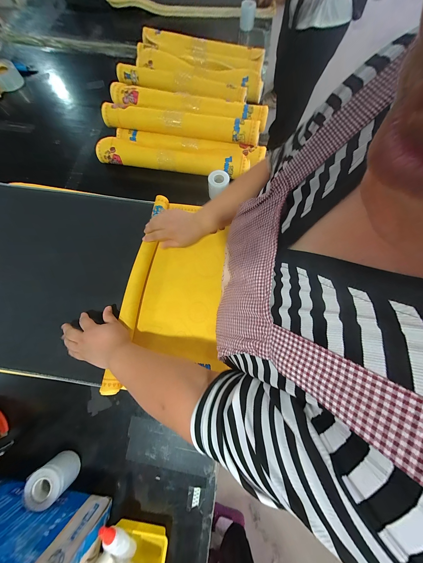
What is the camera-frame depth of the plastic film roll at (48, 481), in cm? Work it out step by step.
Edges: (77, 454), (24, 506)
Physical size parallel to the image plane ~ 15.8 cm
Size in the image = sqrt((77 - 24)**2 + (506 - 454)**2) = 74 px
Focal length ~ 190 px
Depth = focal length * physical size / size in the image = 190 * 15.8 / 74 = 40.6 cm
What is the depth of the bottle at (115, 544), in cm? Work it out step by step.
Edges: (99, 530), (134, 555)
Physical size parallel to the image plane ~ 8.0 cm
Size in the image = sqrt((134 - 99)**2 + (555 - 530)**2) = 43 px
Depth = focal length * physical size / size in the image = 190 * 8.0 / 43 = 35.3 cm
